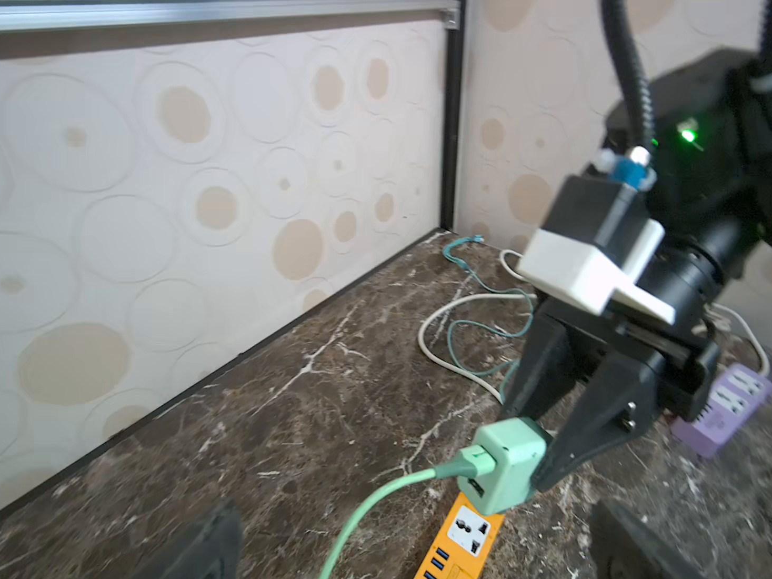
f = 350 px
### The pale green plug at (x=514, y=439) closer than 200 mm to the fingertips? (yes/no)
yes

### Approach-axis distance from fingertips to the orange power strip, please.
approx. 129 mm

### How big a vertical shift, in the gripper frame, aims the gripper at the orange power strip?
258 mm down

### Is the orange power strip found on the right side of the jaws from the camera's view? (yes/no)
yes

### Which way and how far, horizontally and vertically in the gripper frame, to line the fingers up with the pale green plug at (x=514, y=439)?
52 mm right, 47 mm down

